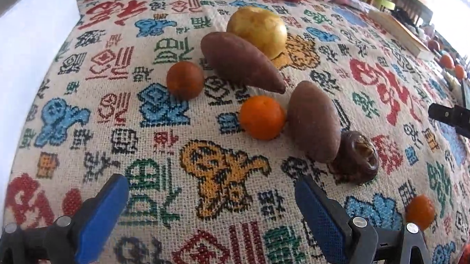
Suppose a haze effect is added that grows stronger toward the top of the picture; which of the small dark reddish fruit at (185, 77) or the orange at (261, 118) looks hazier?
The small dark reddish fruit.
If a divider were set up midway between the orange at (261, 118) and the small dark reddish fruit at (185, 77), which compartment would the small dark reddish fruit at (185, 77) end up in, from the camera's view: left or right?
Left.
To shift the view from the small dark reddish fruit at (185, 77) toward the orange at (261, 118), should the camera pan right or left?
Right.
